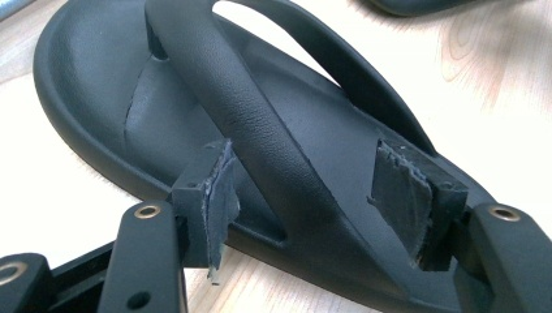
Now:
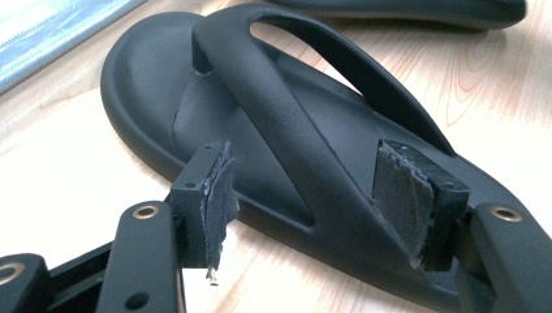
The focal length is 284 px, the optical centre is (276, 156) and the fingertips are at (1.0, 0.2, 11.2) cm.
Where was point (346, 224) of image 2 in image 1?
[320, 239]
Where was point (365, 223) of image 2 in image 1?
[340, 237]
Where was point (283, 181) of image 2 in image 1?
[251, 192]
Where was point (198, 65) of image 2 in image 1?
[154, 50]
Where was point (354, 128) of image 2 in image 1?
[332, 124]
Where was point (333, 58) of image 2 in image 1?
[312, 47]
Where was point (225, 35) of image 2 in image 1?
[183, 19]
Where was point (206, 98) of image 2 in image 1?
[165, 89]
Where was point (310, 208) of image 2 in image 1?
[281, 220]
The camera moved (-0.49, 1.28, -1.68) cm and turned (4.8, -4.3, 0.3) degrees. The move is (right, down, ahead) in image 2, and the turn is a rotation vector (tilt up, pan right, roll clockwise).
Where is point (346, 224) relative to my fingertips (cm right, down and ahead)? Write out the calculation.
In image 1: (320, 239)
Lens distortion: small
Corrected for the turn = (320, 239) rotated by (-4.8, 4.3, -0.3) degrees = (344, 267)
Shift in y = 267 - 224 = 43 px
Pixels from centre = 267 - 156 = 111 px
Depth = (focal length × move down - pixels from centre × move ahead) / shift = (284 × 1.28 - 111 × (-1.68)) / 43 = (363.52 - (-186.48)) / 43 = 550 / 43 = 12.8 cm
Right of the camera = (x - centre x) × depth / focal length = (346 - 276) × 12.8 / 284 = 3.2 cm
Down from the camera = (y - centre y) × depth / focal length = (224 - 156) × 12.8 / 284 = 3.1 cm
Offset = (right, down, depth) - fingertips = (3.2, 3.1, 12.8) - (1.0, 0.2, 11.2) = (2.2, 2.9, 1.6) cm
Is that point where the fingertips would close? no
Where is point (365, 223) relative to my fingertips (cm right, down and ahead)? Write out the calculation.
In image 1: (340, 237)
Lens distortion: small
Corrected for the turn = (340, 237) rotated by (-4.8, 4.3, -0.3) degrees = (366, 265)
Shift in y = 265 - 223 = 42 px
Pixels from centre = 265 - 156 = 109 px
Depth = (focal length × move down - pixels from centre × move ahead) / shift = (284 × 1.28 - 109 × (-1.68)) / 42 = (363.52 - (-183.12)) / 42 = 546.64 / 42 = 13.0 cm
Right of the camera = (x - centre x) × depth / focal length = (365 - 276) × 13.0 / 284 = 4.1 cm
Down from the camera = (y - centre y) × depth / focal length = (223 - 156) × 13.0 / 284 = 3.1 cm
Offset = (right, down, depth) - fingertips = (4.1, 3.1, 13.0) - (1.0, 0.2, 11.2) = (3.1, 2.9, 1.8) cm
Is that point where the fingertips would close? no
